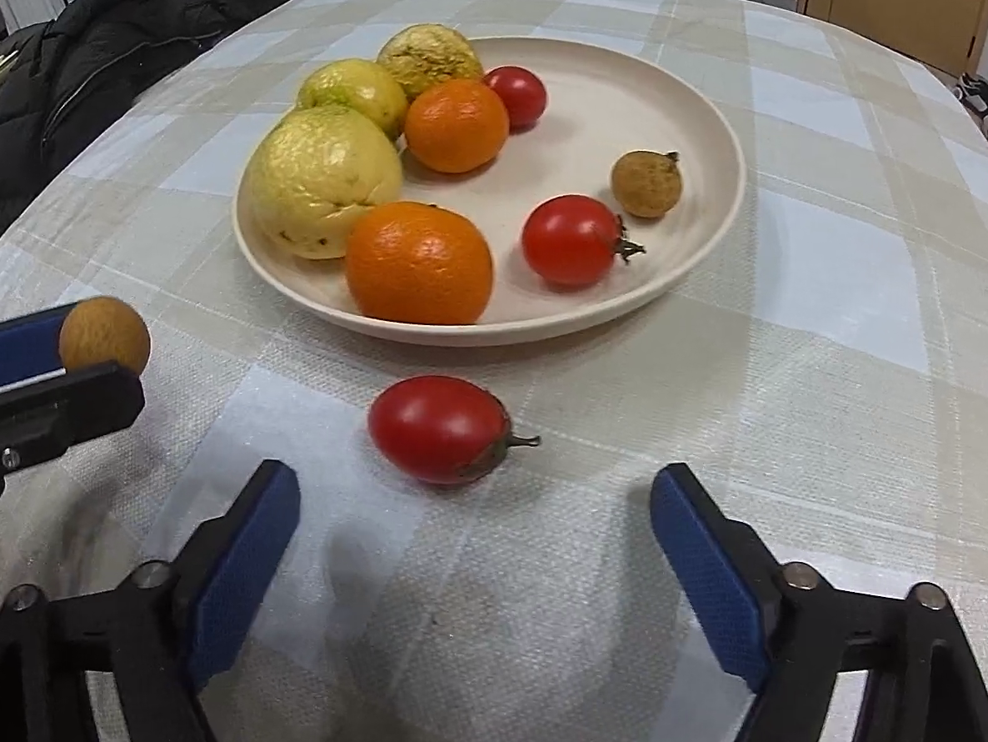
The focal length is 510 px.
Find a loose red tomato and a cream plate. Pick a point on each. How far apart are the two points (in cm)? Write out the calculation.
Loose red tomato: at (439, 429), depth ≈ 11.4 cm
Cream plate: at (691, 96), depth ≈ 19.1 cm
Offset in the image plane ≈ 16.2 cm
Depth offset = 19.1 − 11.4 = 7.7 cm
Straight-line distance = √(offset in the image plane² + depth offset²) = √(16.2² + 7.7²) = 17.9 cm
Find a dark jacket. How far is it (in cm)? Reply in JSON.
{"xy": [67, 96], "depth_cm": 50.9}
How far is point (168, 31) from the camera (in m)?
0.650
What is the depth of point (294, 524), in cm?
11.0
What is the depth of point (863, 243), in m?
0.166
